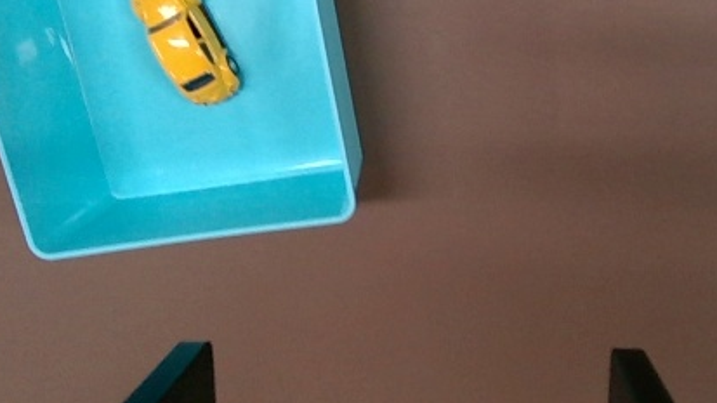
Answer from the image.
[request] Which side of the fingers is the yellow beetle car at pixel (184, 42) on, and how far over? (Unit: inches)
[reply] For the yellow beetle car at pixel (184, 42): 7.7 inches left.
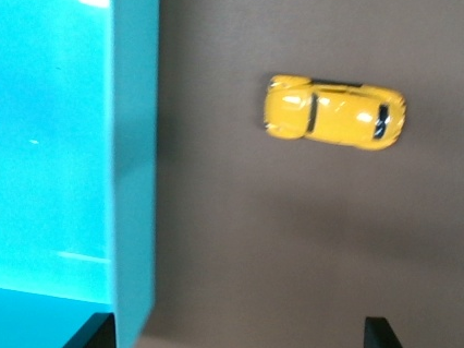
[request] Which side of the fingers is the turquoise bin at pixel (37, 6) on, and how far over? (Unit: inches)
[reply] For the turquoise bin at pixel (37, 6): 6.9 inches left.
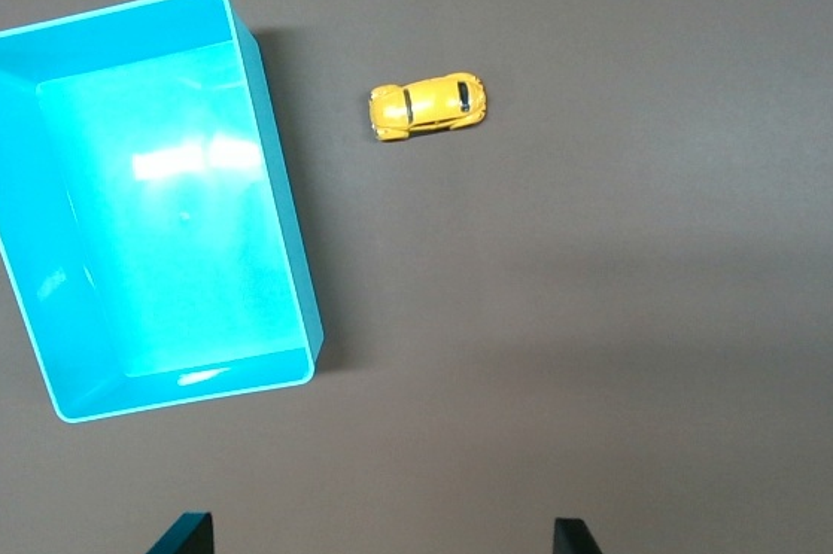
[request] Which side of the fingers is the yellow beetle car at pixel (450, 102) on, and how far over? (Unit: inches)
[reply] For the yellow beetle car at pixel (450, 102): 1.4 inches right.
